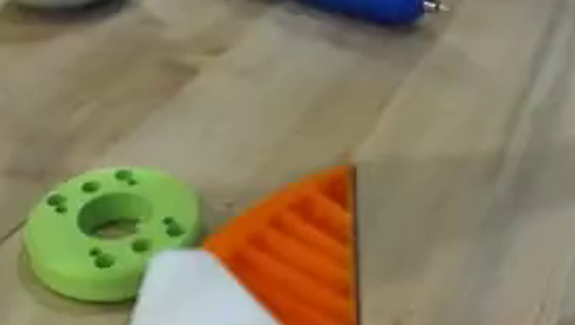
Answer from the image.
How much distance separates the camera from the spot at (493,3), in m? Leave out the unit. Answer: 0.679
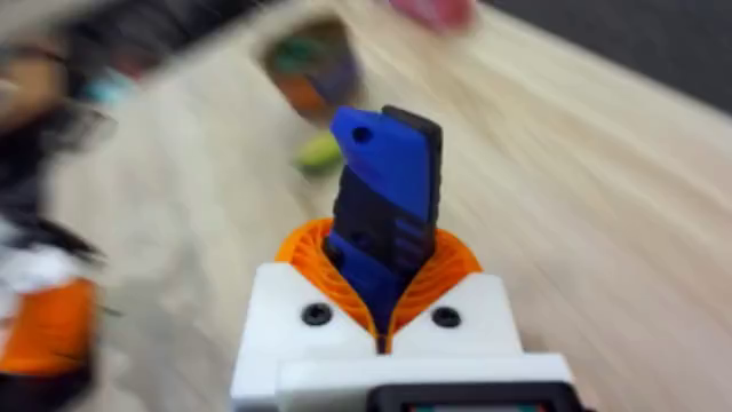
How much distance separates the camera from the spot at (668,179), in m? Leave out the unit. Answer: 0.406
